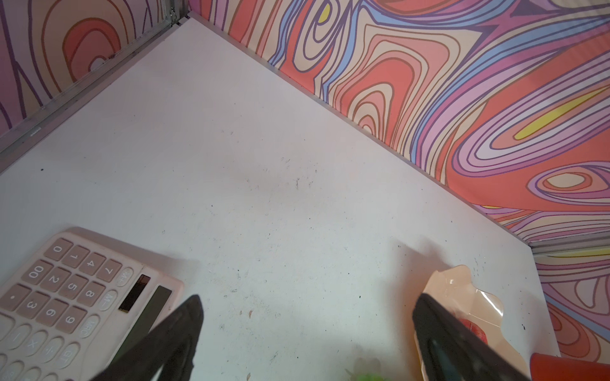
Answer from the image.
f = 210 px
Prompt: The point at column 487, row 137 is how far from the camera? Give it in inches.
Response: 19.8 inches.

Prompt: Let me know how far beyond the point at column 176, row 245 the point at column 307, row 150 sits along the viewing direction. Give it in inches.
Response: It's 6.2 inches deeper.

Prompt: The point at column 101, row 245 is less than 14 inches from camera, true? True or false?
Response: true

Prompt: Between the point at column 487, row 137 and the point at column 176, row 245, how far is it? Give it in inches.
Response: Roughly 26.1 inches.

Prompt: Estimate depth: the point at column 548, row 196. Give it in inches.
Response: It's roughly 22.9 inches from the lens.

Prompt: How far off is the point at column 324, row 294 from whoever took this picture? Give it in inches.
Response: Somewhere near 13.3 inches.

